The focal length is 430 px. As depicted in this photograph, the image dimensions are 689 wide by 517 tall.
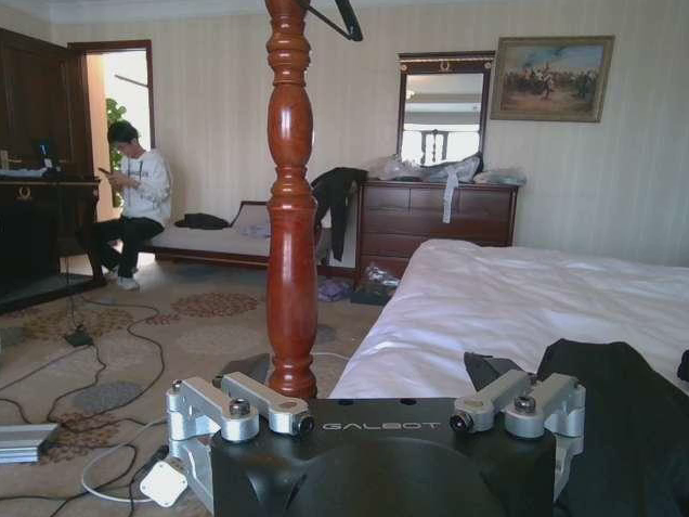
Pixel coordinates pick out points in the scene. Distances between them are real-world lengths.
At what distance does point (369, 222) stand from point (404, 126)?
0.890 meters

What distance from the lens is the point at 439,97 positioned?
3437 millimetres

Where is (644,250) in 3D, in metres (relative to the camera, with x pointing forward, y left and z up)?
(3.288, -2.329, 0.059)

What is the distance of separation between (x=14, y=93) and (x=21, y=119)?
21.1 cm

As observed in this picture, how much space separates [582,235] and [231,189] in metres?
3.061

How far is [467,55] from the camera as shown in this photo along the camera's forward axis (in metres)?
3.322

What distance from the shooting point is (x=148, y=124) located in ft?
13.642

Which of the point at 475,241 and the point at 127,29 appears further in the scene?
the point at 127,29

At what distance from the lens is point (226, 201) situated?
13.290 ft

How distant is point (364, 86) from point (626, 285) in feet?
9.677

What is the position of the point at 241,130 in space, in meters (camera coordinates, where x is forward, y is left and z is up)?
(3.914, 0.943, 1.169)

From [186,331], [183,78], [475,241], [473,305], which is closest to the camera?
[473,305]

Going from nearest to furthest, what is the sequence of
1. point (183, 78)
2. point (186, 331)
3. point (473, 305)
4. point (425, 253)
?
point (473, 305), point (425, 253), point (186, 331), point (183, 78)

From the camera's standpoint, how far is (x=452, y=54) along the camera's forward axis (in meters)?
3.346

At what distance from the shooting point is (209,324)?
2.505m

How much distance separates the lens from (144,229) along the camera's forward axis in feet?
10.910

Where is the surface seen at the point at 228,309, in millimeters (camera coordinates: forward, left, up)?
(2797, 761, -334)

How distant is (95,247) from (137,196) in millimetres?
492

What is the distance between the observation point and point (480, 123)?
11.148 ft

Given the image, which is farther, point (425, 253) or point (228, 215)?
point (228, 215)

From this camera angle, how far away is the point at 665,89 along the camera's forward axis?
3094 millimetres

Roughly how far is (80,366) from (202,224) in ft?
7.154

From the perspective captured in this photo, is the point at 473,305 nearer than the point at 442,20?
Yes
